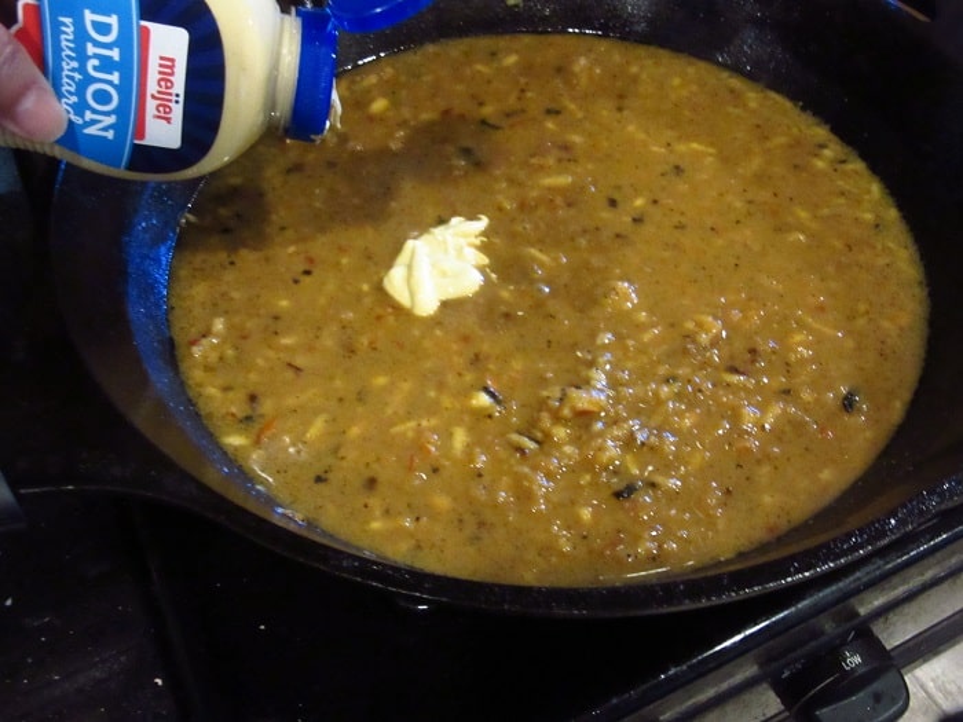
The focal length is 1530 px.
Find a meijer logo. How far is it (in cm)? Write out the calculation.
Pixel: (161, 85)
Opposite edges: (158, 146), (164, 25)
Size in pixels = sqrt((164 - 158)**2 + (146 - 25)**2) = 121 px
Real size ~ 3.7 cm
Distance from the camera = focal length * real size / size in pixels = 1530 * 3.7 / 121 = 46.8 cm
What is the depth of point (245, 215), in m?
0.594
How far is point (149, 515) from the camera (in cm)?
48.9
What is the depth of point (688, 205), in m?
0.602
